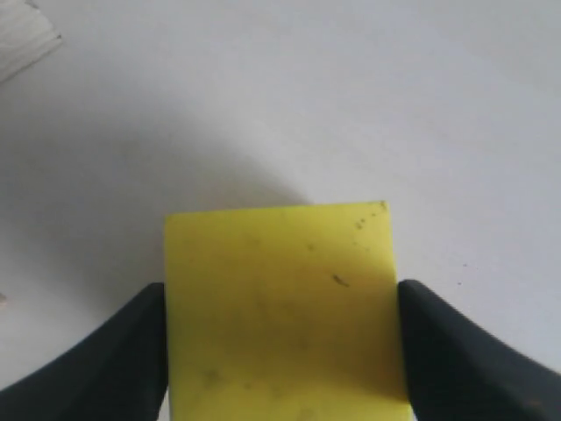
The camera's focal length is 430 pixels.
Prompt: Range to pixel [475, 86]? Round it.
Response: Approx. 19 cm

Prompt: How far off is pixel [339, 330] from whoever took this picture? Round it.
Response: Approx. 9 cm

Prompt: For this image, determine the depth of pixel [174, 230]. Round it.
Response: Approx. 11 cm

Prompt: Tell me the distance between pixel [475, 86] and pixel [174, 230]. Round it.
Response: Approx. 15 cm

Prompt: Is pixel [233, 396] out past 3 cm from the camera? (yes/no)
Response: Yes

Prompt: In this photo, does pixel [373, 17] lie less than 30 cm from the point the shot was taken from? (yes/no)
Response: Yes

